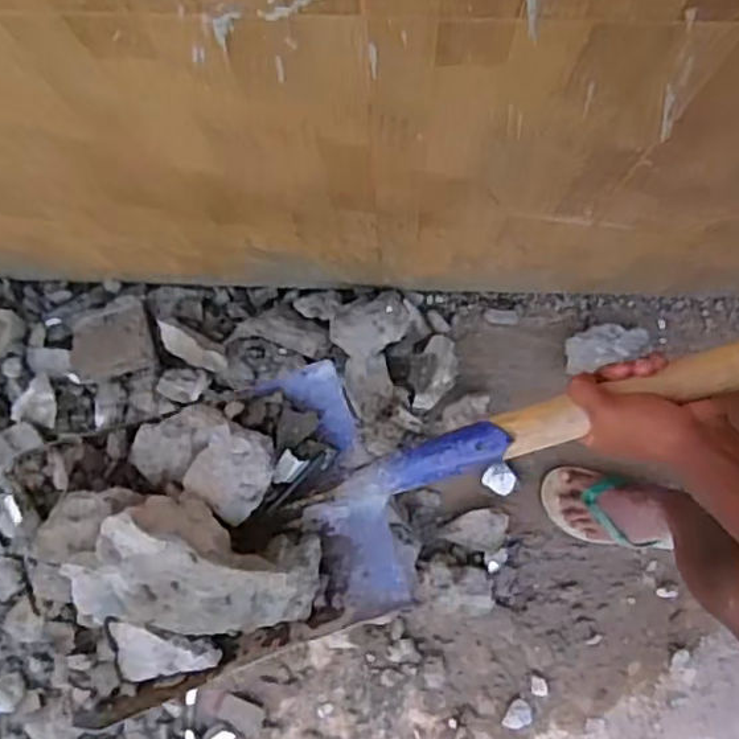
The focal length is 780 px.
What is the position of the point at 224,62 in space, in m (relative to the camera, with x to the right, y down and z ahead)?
(-0.106, -0.224, 0.565)

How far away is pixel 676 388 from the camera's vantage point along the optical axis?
1.961ft

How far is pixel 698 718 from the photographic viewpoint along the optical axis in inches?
50.14

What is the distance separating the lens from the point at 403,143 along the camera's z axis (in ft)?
2.275

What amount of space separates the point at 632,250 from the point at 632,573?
0.581 meters

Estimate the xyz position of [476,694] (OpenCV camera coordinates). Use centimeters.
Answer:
(17.5, 52.9, 129.5)

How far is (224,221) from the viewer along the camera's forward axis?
940mm

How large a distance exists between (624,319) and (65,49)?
1037 millimetres

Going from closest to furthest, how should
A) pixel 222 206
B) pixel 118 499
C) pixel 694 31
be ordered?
pixel 694 31, pixel 118 499, pixel 222 206

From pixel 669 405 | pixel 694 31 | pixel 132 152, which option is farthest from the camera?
pixel 132 152

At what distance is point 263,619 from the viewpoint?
66.4cm

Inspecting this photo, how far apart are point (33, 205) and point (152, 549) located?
49.2 centimetres

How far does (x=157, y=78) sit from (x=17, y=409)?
0.825 m

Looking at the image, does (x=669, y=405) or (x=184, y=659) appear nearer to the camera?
(x=669, y=405)

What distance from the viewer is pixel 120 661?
0.683 meters

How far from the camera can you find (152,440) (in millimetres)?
679

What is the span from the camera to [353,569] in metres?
0.714

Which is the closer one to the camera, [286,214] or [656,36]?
[656,36]

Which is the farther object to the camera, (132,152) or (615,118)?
(132,152)

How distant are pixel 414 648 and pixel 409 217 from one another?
75.4cm

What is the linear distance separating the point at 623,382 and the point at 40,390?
0.972 meters

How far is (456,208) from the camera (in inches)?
33.92

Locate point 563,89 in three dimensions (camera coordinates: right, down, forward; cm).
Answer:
(14.7, -21.2, 58.2)
